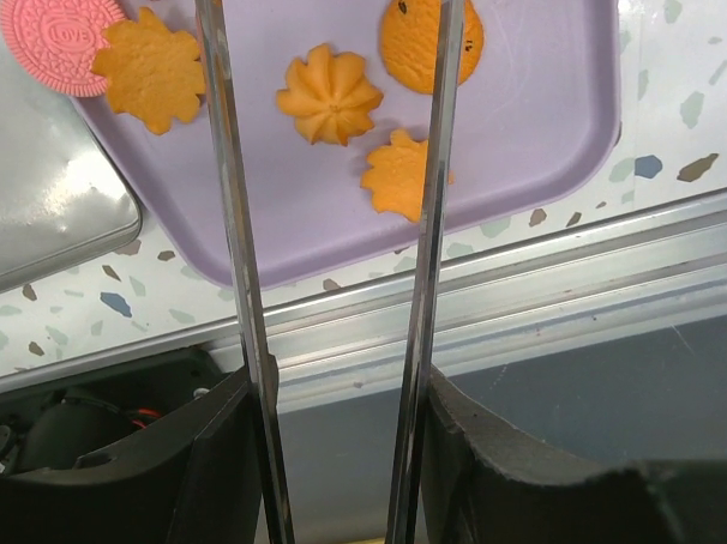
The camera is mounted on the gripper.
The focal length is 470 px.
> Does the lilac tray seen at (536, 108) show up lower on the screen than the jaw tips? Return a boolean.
false
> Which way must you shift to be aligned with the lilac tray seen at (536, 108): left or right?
right
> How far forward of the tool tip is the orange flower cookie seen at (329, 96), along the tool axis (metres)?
0.110
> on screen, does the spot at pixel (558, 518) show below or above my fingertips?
below
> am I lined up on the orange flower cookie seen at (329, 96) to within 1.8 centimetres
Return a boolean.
false
